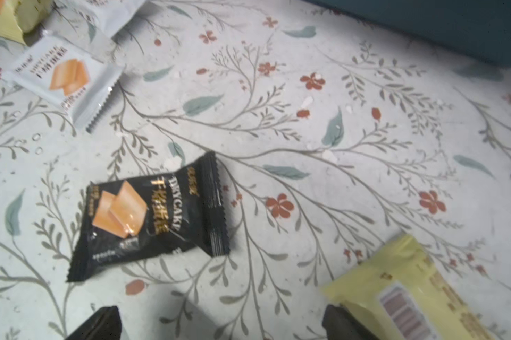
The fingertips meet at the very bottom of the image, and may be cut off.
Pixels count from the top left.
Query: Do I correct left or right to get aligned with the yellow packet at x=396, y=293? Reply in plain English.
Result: Aligning the TCP with the yellow packet at x=396, y=293 requires a shift to the right.
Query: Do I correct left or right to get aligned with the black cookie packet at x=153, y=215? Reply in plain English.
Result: Aligning the TCP with the black cookie packet at x=153, y=215 requires a shift to the left.
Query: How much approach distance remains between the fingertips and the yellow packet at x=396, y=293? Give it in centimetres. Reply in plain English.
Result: To be level with the yellow packet at x=396, y=293, the gripper must still advance 1.4 centimetres.
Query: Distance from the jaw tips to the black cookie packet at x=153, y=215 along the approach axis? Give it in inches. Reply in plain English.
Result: In the pointing direction, the distance still to close between the jaws and the black cookie packet at x=153, y=215 is 1.6 inches.
